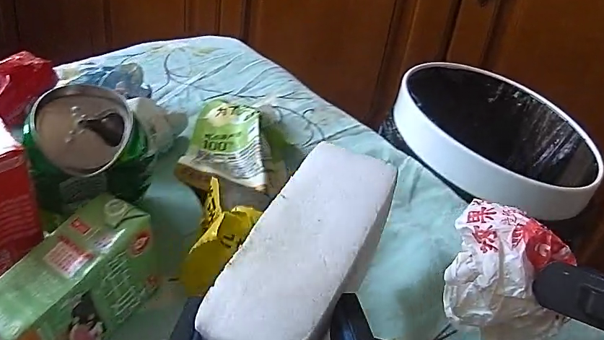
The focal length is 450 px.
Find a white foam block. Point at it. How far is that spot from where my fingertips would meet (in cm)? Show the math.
Where the fingertips would meet: pixel (266, 310), depth ~ 13.1 cm
White foam block: pixel (262, 320), depth ~ 9.9 cm
Ahead = object depth - fingertip depth = 9.9 - 13.1 = -3.2 cm
Right of the fingertips ~ -0.1 cm
Down from the fingertips ~ -0.6 cm
Total distance = sqrt(ahead**2 + right**2 + down**2) = sqrt((-3.2)**2 + (-0.1)**2 + (-0.6)**2) = 3.3 cm
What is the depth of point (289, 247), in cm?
11.4
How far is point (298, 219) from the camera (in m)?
0.121
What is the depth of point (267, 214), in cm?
12.2
